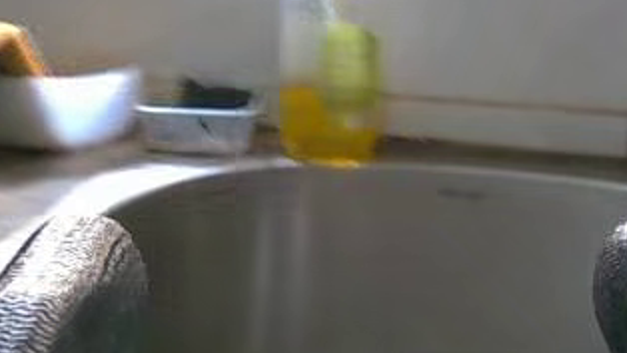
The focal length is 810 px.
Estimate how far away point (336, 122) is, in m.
0.558
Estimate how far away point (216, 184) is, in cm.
53.8
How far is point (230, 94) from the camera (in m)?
0.614
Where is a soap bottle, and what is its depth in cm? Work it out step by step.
Location: (328, 38)
Opposite edges: (282, 23), (370, 23)
Span in pixels = 370 - 282 = 88 px
Actual span ~ 6.4 cm
Depth = focal length * actual span / span in pixels = 810 * 6.4 / 88 = 58.9 cm
